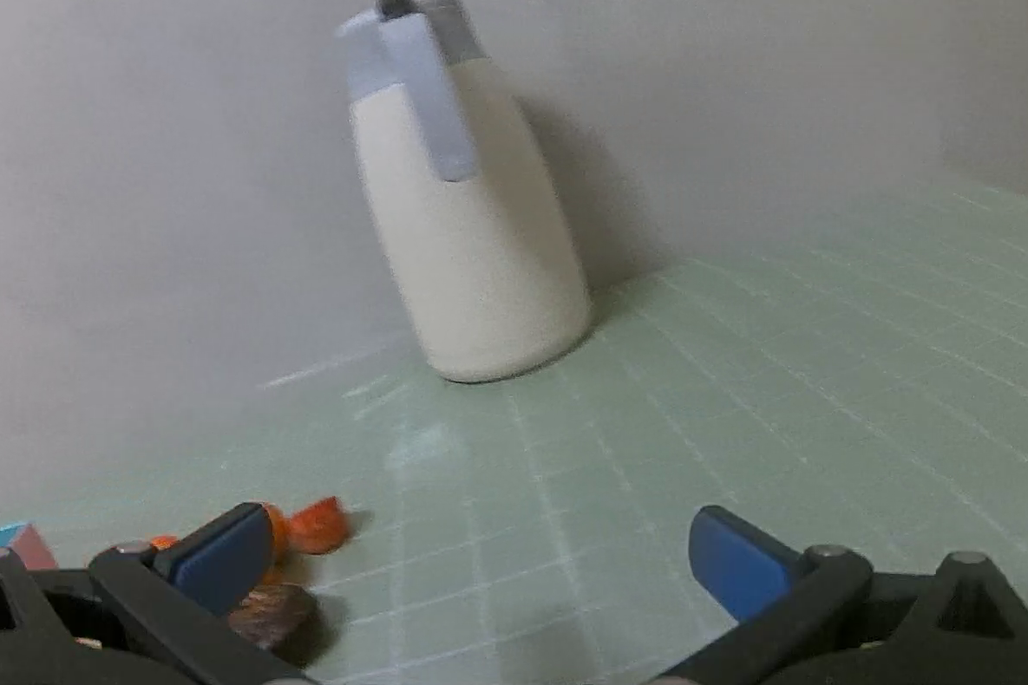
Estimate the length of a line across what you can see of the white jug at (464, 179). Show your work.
True size ≈ 12.0 cm
Endpoints: (372, 213), (539, 152)
Apparent size = √((539 − 372)² + (213 − 152)²) = 178 px
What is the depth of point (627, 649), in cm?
19.7
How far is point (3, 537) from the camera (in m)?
0.33
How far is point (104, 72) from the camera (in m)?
0.47
